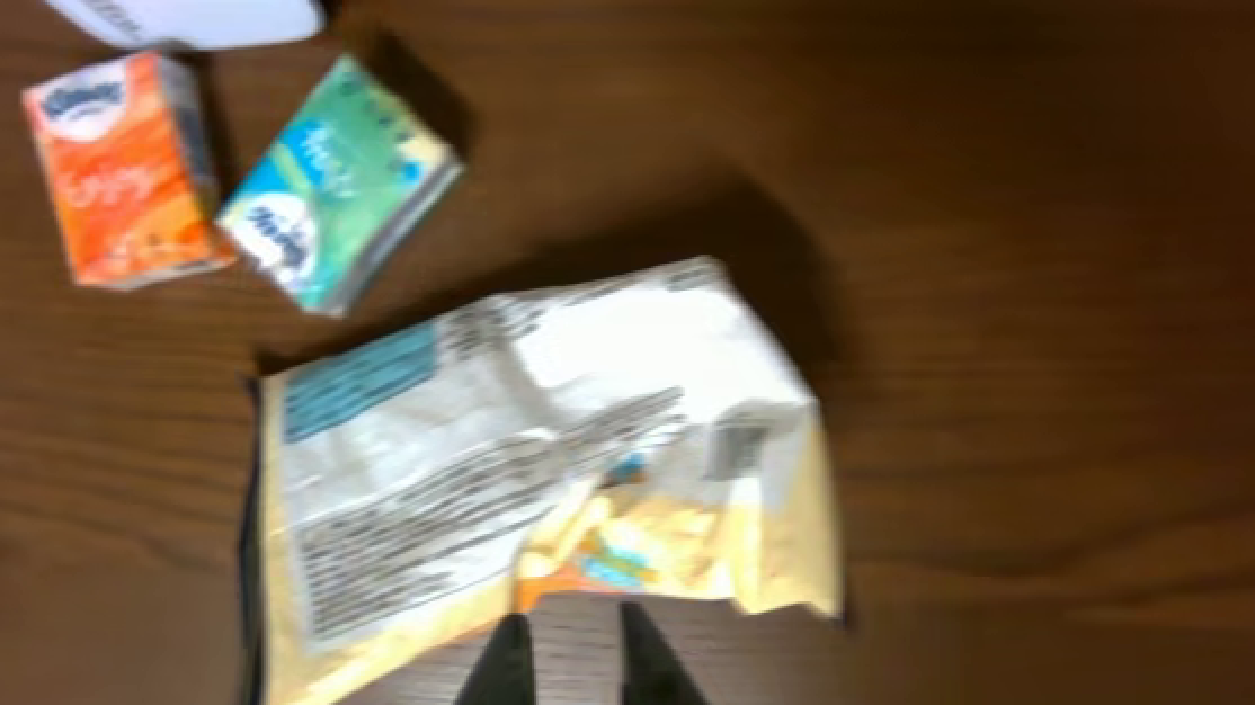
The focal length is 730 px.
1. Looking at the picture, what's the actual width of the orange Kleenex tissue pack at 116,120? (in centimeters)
About 5.6cm, judging by the image.
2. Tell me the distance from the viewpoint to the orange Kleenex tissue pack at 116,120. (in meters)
Maybe 0.255m.
